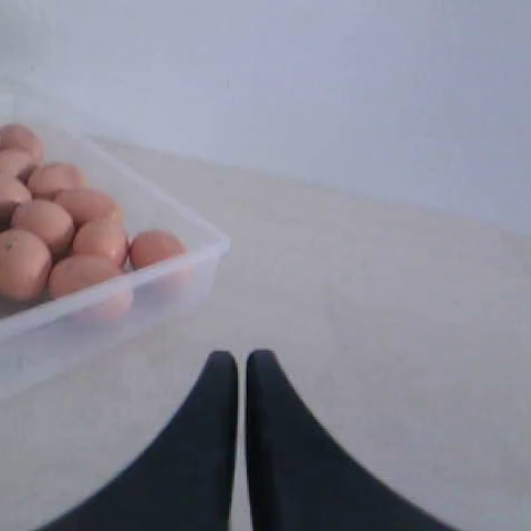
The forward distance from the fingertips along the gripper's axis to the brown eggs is 24.2 centimetres.
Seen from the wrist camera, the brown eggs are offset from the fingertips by 15.1 centimetres left.
